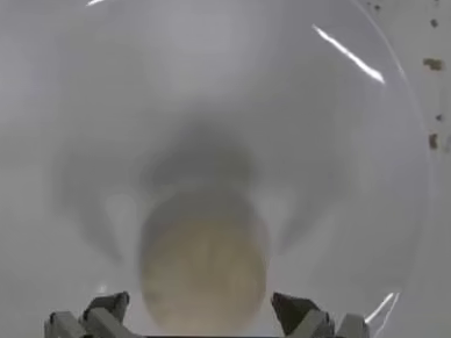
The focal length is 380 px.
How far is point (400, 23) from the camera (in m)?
0.270
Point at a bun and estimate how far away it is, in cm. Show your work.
Pixel: (205, 271)
Opposite edges: (141, 276), (265, 276)
Span in the image = 265 - 141 = 124 px
Actual span ≈ 8.8 cm
Distance = focal length * actual span / span in the image = 380 * 8.8 / 124 = 27.0 cm
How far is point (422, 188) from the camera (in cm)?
26.5
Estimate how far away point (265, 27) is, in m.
0.253
